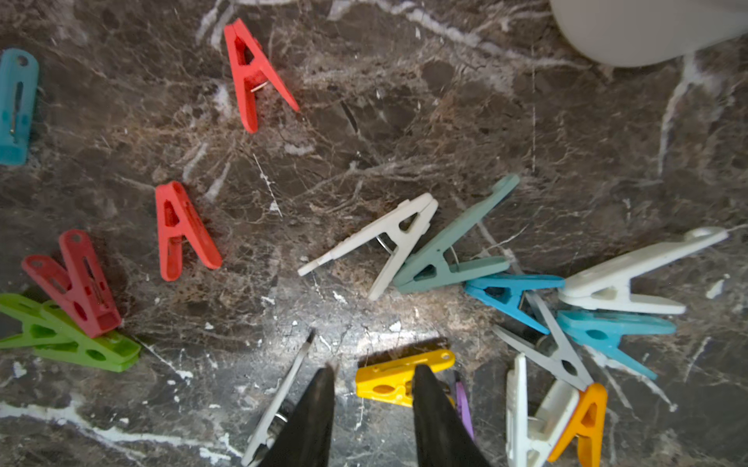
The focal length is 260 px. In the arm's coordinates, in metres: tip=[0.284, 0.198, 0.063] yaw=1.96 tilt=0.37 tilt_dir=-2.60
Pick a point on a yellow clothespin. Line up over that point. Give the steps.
Yellow clothespin: at (388, 377)
Where the gripper would land: (379, 316)
Gap right in the picture ≈ 0.006 m
Gap up in the picture ≈ -0.027 m
Picture right, in the arm's axes = (cos(yaw), sin(yaw)) = (cos(1.96), sin(1.96)) = (-0.379, 0.925)
Picture up, in the arm's axes = (-sin(yaw), cos(yaw)) = (-0.925, -0.379)
Move = gap right × picture right + gap up × picture up = 0.006 × (-0.379, 0.925) + (-0.027) × (-0.925, -0.379) = (0.023, 0.016) m
Target = tip + move = (0.284, 0.198) + (0.023, 0.016) = (0.307, 0.214) m
Distance to move = √(0.023² + 0.016²) = 0.028 m
Lined up before the move (within 0.02 m)? 0.028 ≥ 0.02, so no
